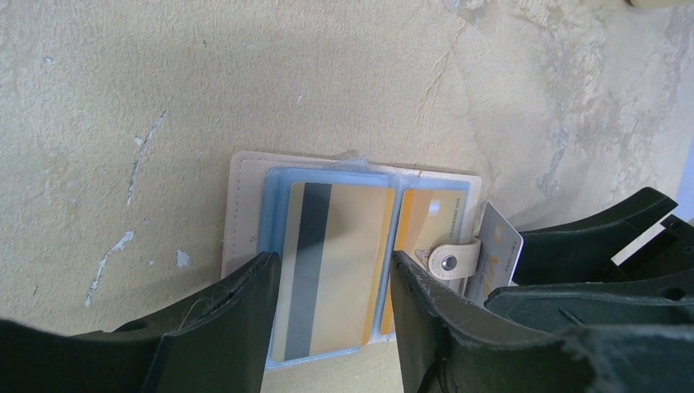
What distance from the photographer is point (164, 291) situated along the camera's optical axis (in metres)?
0.137

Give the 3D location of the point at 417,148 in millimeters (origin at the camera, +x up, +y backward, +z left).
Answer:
(28, -194, -36)

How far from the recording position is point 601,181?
0.337 m

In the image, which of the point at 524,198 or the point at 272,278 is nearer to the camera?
the point at 272,278

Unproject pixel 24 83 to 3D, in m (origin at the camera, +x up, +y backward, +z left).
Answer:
(0.034, -0.102, 0.096)

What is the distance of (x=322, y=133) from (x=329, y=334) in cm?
10.1

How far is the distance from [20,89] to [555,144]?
1.014 feet

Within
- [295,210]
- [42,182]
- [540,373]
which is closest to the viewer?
[540,373]

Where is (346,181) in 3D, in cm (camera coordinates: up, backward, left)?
(0.9, -16.6, 0.3)

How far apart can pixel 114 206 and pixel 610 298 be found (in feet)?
0.716

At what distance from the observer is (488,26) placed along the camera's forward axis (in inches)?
8.03

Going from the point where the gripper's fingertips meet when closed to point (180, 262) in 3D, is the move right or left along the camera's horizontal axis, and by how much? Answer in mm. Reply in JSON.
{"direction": "left", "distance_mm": 60}

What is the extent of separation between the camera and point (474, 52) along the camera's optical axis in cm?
20.2

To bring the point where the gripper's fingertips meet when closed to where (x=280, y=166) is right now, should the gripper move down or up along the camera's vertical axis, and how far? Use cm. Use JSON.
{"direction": "up", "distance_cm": 3.9}

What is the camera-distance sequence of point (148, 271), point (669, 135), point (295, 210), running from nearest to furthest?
point (148, 271) → point (295, 210) → point (669, 135)

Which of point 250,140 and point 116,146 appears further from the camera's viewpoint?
point 250,140

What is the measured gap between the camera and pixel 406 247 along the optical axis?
0.658 feet

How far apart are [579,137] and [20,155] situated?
34.8cm

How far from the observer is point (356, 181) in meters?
0.169

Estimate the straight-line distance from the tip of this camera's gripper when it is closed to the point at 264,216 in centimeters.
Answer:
3.5

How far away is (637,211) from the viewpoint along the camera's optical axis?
0.215 m

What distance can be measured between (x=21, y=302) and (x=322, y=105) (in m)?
0.129

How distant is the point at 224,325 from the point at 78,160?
8.0 centimetres

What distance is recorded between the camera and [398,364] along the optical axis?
9.07 inches

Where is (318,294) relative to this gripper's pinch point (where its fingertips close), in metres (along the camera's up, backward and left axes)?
(-0.021, -0.022, 0.008)

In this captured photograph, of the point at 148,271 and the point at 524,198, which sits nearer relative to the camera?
the point at 148,271

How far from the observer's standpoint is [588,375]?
32 mm
